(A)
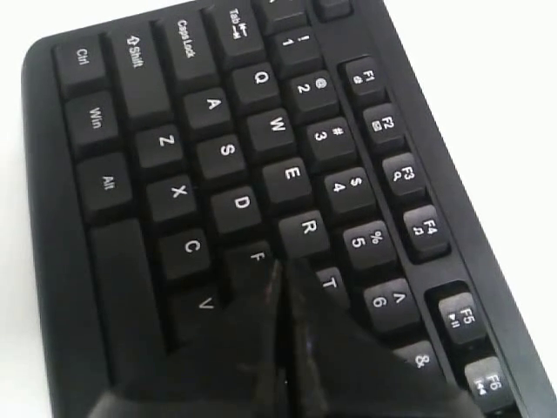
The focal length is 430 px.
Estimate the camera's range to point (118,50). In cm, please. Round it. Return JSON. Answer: {"estimate_cm": 16}
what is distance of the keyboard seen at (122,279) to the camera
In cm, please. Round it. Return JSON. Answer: {"estimate_cm": 13}
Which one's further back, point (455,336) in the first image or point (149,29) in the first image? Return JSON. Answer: {"estimate": "point (149,29) in the first image"}
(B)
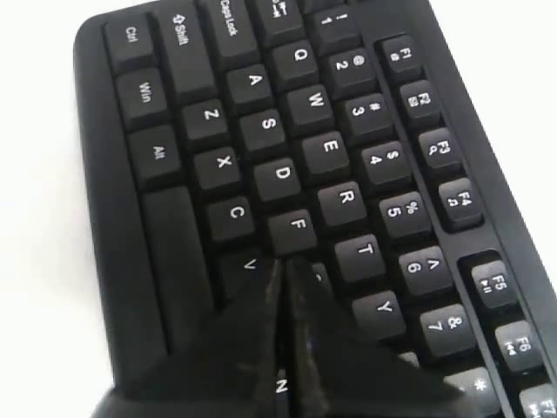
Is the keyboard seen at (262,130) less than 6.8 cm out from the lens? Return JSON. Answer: {"estimate": false}
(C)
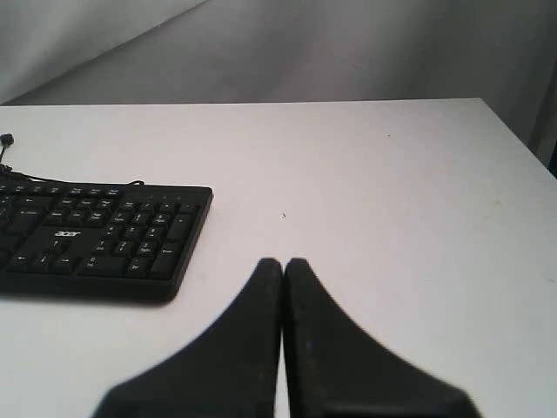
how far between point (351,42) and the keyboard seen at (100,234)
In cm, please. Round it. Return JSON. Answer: {"estimate_cm": 67}
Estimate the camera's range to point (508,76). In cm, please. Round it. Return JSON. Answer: {"estimate_cm": 92}
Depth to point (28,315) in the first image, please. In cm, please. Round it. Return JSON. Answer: {"estimate_cm": 15}
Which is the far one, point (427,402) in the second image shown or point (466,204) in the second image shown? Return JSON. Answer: {"estimate": "point (466,204) in the second image shown"}
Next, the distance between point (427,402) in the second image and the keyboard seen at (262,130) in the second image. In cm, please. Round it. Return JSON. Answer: {"estimate_cm": 11}
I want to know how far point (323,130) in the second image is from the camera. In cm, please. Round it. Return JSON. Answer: {"estimate_cm": 16}
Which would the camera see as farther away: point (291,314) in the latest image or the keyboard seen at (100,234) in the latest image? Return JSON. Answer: {"estimate": "keyboard seen at (100,234) in the latest image"}
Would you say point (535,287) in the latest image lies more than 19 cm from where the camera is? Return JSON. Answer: {"estimate": true}
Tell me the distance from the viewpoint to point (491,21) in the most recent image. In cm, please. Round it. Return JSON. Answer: {"estimate_cm": 85}
